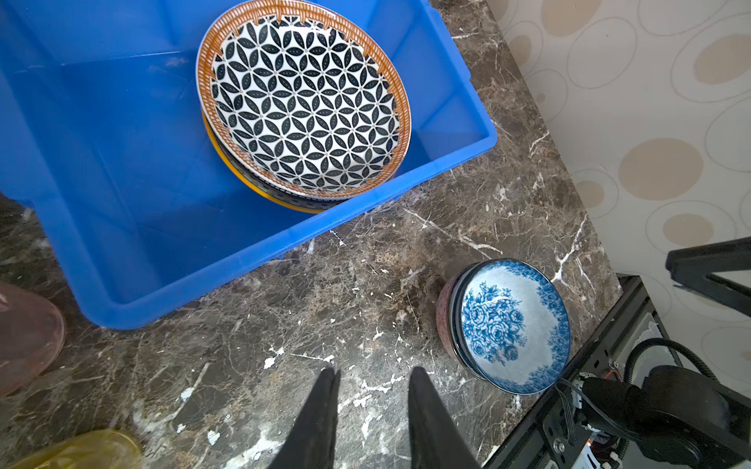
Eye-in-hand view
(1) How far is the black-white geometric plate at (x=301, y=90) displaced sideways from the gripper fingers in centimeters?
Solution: The arm's lateral step to align the jaws with the black-white geometric plate at (x=301, y=90) is 7.2 cm left.
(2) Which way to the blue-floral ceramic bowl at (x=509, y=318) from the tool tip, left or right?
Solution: Relative to the gripper, the blue-floral ceramic bowl at (x=509, y=318) is on the right.
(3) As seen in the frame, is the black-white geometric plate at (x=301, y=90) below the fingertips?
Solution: No.
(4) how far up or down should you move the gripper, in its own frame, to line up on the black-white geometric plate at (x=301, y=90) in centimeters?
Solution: Relative to where the jaws point in the wrist view, the black-white geometric plate at (x=301, y=90) is 9.0 cm up.
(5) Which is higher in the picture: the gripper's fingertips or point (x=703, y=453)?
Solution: The gripper's fingertips are higher in the picture.
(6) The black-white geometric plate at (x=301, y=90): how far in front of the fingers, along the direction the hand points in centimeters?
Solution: The approach depth from the fingertips to the black-white geometric plate at (x=301, y=90) is about 25.6 cm.
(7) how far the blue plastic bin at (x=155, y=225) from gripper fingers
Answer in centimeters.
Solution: The blue plastic bin is located 23.5 cm from the end effector's fingertips.
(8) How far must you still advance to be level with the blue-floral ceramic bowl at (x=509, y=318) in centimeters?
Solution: The along-axis distance from the fingertips to the blue-floral ceramic bowl at (x=509, y=318) works out to 16.5 cm.
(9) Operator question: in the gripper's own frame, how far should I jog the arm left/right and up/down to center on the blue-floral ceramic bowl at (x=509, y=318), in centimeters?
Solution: The alignment correction needed for the blue-floral ceramic bowl at (x=509, y=318) in the end effector's frame is 16.0 cm right and 12.7 cm down.
